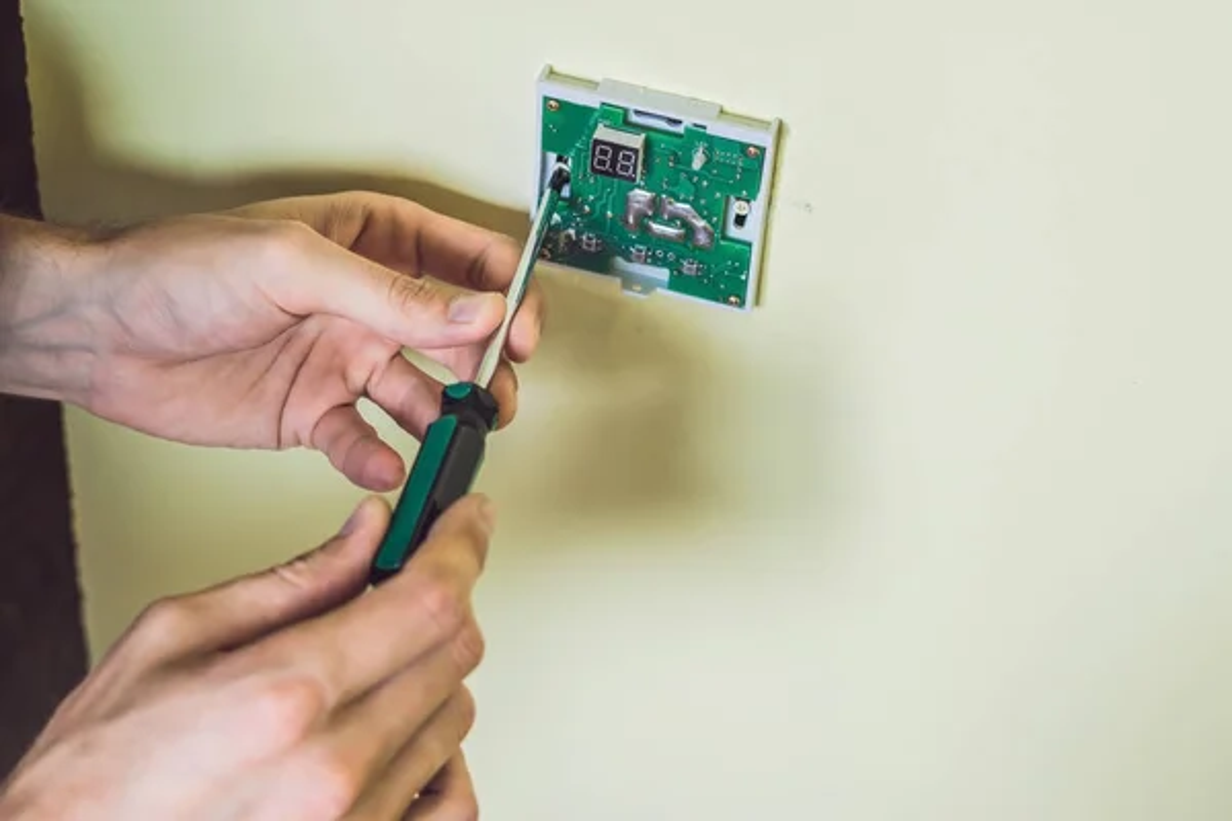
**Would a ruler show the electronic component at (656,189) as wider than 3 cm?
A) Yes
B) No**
A

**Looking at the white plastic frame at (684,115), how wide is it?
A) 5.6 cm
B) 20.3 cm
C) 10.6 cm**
C

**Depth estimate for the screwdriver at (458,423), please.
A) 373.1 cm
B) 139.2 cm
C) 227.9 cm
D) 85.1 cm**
D

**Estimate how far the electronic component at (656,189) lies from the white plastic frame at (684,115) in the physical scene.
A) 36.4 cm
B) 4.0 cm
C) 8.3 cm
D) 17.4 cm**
B

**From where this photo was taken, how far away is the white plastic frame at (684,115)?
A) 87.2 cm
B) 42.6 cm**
A

